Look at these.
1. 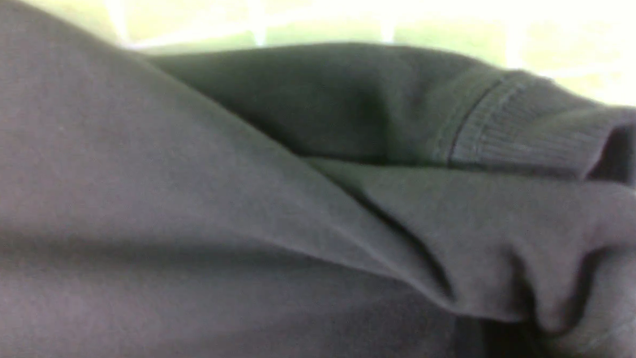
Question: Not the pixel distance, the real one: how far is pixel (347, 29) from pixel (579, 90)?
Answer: 96mm.

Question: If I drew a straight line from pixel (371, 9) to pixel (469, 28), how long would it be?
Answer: 37mm.

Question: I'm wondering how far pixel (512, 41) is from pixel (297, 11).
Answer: 81mm.

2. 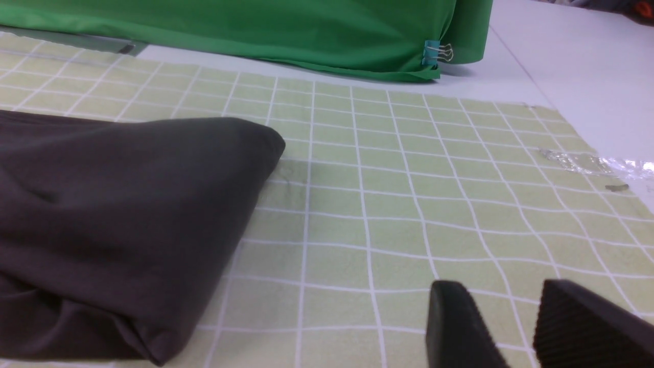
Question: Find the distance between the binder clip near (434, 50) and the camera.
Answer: 653mm.

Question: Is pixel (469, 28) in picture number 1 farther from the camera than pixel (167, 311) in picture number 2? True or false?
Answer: False.

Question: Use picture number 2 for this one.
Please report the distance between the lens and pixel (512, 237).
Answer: 397mm.

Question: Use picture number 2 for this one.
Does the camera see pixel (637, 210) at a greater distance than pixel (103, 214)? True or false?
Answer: True.

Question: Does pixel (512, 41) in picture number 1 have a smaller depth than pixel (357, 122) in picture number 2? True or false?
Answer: True.

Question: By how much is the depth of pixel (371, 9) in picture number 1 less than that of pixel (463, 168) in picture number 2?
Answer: 302mm.

